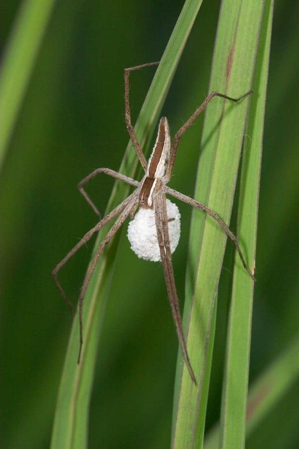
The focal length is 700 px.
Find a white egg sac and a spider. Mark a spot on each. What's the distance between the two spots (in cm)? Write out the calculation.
White egg sac: at (149, 232), depth: about 10.8 cm
Spider: at (148, 207), depth: about 11.1 cm
Offset across the image: about 0.4 cm
Depth offset = 11.1 - 10.8 = 0.3 cm
Total distance = sqrt(offset across the image^2 + depth offset^2) = sqrt(0.4^2 + 0.3^2) = 0.5 cm
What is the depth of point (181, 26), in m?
0.088
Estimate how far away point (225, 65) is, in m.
0.088
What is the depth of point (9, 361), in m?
0.148
